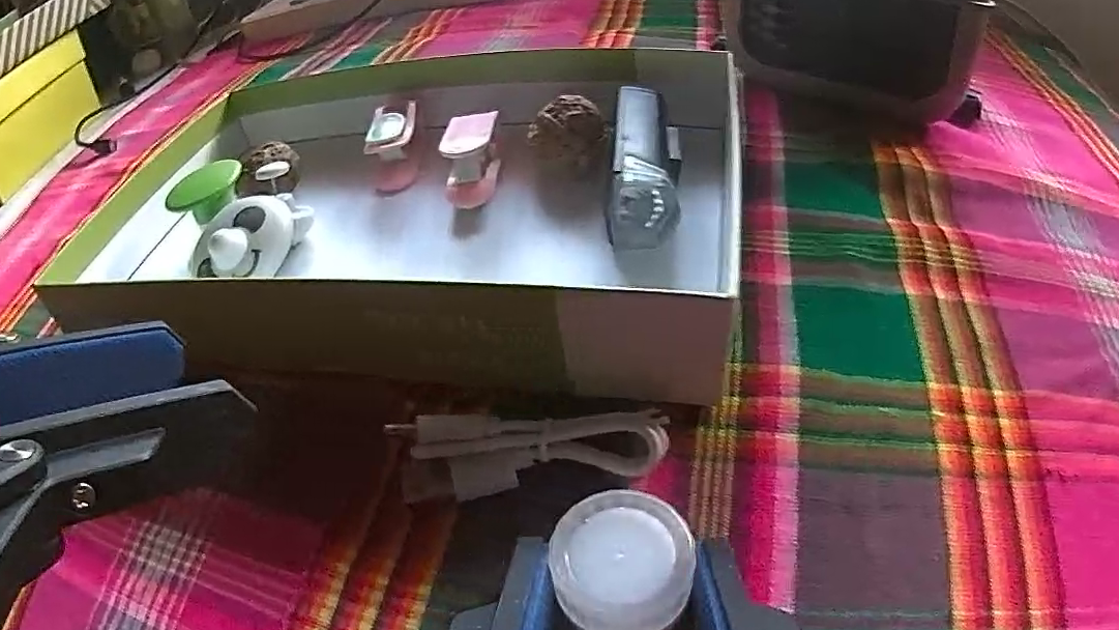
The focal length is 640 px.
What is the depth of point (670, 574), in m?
0.111
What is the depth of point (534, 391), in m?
0.161
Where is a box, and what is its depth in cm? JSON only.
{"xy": [513, 294], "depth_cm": 13.5}
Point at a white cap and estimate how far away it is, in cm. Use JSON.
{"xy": [622, 555], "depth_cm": 11.4}
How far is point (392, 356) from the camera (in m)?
0.158
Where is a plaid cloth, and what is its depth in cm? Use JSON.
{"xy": [1020, 438], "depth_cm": 14.3}
